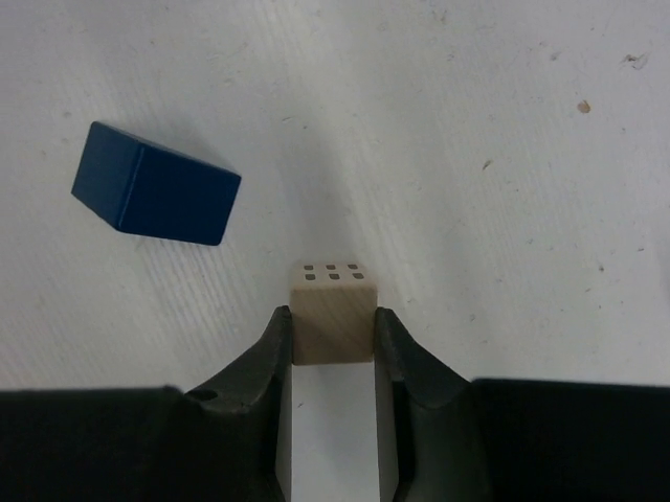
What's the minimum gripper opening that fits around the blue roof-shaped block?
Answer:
Probably around 1.2 inches.
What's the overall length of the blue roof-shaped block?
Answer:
Roughly 2.2 inches.
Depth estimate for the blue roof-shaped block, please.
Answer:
The depth is 5.3 inches.
